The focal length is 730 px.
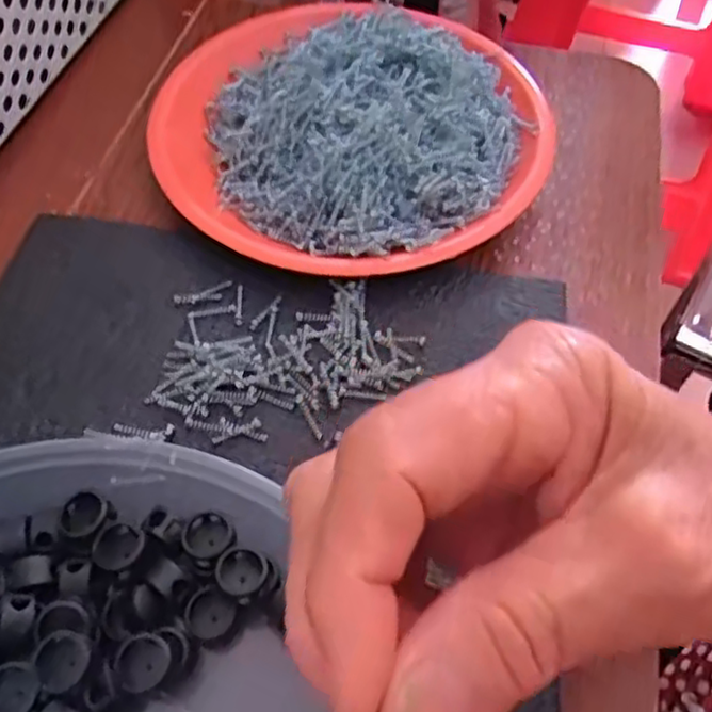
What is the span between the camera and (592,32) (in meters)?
1.101

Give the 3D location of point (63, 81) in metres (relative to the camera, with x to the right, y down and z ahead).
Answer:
(-0.166, -0.156, 0.416)

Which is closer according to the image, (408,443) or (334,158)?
(408,443)

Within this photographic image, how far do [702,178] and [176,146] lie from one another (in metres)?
0.751

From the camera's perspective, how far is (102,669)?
227mm

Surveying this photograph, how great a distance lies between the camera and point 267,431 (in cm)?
28.9

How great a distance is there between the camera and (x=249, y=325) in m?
0.316

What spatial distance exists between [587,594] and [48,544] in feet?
0.616

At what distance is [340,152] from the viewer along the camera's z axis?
0.331 metres

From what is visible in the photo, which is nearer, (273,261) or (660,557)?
(660,557)

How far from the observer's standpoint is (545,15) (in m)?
1.114

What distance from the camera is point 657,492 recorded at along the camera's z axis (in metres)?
0.135

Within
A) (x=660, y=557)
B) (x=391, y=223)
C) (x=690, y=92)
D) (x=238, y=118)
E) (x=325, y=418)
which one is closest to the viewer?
(x=660, y=557)

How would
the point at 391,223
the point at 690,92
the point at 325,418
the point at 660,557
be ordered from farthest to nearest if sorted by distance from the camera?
the point at 690,92, the point at 391,223, the point at 325,418, the point at 660,557

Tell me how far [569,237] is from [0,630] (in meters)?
0.288

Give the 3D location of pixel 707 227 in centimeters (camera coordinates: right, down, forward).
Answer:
(45.4, -16.6, 93.7)

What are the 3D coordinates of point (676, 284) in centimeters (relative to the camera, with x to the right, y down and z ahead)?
(43.7, -9.8, 99.2)

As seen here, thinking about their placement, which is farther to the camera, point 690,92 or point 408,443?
point 690,92

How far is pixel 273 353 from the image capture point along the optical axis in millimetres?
305

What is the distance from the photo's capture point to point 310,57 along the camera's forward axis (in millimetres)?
368

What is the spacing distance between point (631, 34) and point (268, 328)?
1003 mm

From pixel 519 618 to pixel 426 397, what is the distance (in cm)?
4.3

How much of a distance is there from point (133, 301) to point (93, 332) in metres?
0.021
